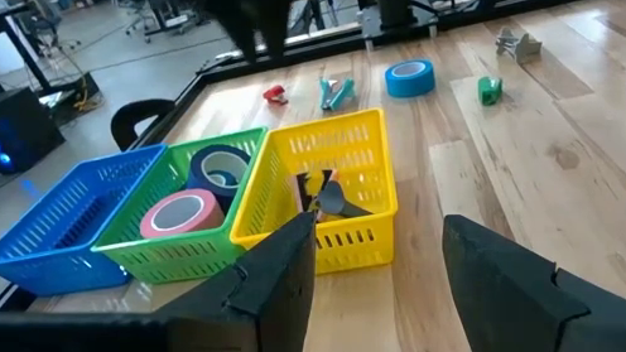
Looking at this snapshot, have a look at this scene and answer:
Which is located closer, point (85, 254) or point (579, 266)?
point (579, 266)

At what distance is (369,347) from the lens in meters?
0.247

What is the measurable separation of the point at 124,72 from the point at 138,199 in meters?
4.593

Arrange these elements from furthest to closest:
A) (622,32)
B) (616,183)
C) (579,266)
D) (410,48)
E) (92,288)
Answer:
(410,48)
(622,32)
(92,288)
(616,183)
(579,266)

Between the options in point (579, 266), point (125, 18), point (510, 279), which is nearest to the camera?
point (510, 279)

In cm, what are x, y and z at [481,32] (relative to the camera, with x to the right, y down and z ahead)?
(26.8, -22.9, 62.4)

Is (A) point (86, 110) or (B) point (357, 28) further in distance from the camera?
(A) point (86, 110)

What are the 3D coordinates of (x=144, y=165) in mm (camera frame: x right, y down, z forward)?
(-179, -11, 452)

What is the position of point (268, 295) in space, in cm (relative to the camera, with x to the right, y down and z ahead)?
(-0.7, 1.9, 6.6)

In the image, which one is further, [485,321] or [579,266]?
[579,266]

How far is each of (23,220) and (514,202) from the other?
42.9cm

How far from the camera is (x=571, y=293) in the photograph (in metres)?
0.062

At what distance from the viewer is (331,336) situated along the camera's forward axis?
26.2cm

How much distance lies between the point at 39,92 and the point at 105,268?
4.203m

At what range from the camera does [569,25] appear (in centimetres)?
55.3

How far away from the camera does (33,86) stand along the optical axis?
151.37 inches

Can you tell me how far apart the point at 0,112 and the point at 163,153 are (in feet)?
11.616

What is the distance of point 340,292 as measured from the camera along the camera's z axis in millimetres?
289

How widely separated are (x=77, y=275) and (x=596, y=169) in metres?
0.426

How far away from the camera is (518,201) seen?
0.307 meters

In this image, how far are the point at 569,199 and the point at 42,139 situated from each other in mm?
3957

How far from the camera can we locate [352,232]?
0.271 meters

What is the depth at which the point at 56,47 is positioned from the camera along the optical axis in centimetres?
419.5
